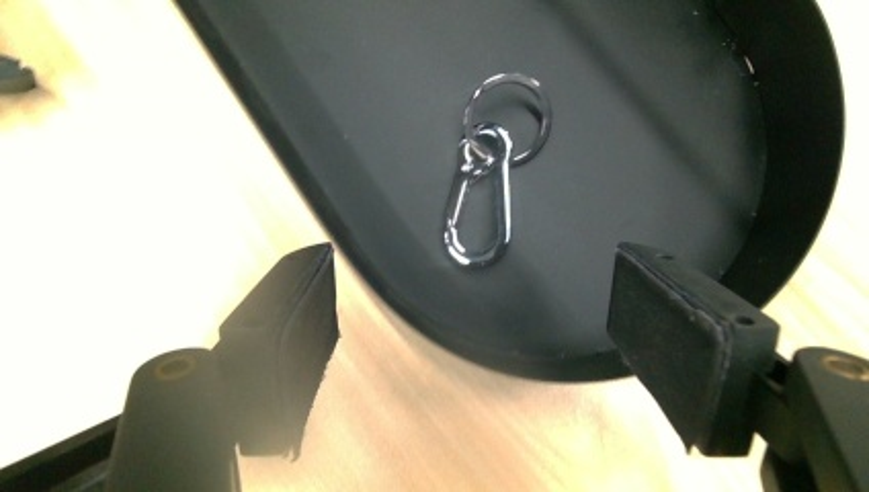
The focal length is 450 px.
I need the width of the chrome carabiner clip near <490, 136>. Looks like 0.020 metres.
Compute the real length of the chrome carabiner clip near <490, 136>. 0.049 metres.
